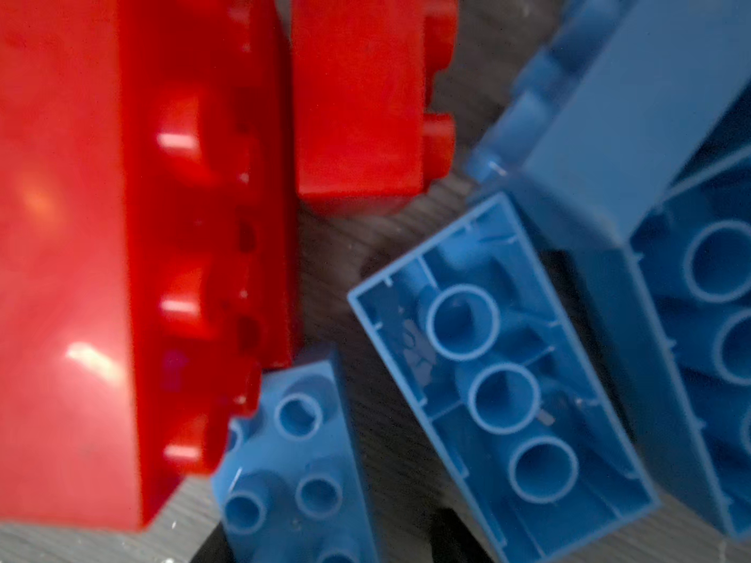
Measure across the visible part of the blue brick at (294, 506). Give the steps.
Actual span ~ 3.0 cm
Edges: (222, 522), (364, 491)
Span in pixels = sqrt((364 - 222)**2 + (522 - 491)**2) = 145 px
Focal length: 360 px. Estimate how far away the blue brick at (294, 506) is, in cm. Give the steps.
Depth = focal length * actual span / span in pixels = 360 * 3.0 / 145 = 7.4 cm
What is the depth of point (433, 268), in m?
0.074
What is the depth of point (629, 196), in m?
0.051
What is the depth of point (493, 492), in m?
0.077
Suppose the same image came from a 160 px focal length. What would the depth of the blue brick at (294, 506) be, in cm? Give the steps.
Depth = focal length * actual span / span in pixels = 160 * 3.0 / 145 = 3.3 cm
